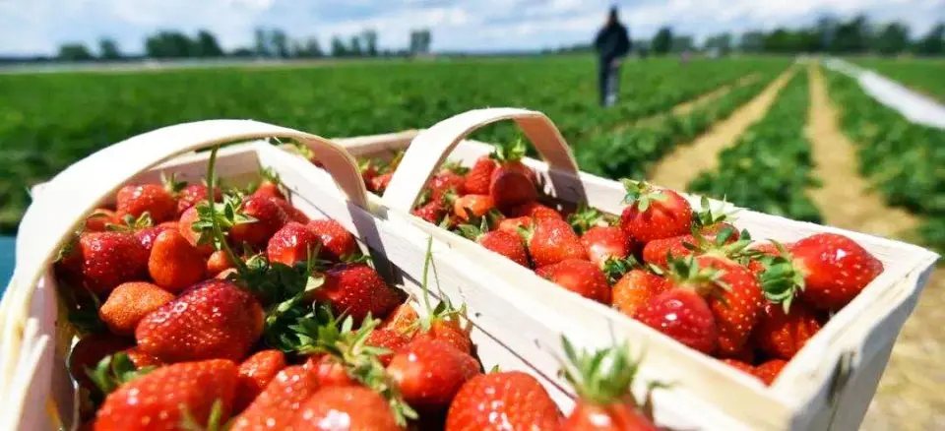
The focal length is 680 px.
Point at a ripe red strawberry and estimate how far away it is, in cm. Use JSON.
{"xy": [203, 325], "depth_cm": 26.4}
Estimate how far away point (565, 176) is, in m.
0.376
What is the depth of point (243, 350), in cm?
26.9
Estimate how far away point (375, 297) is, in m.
0.291
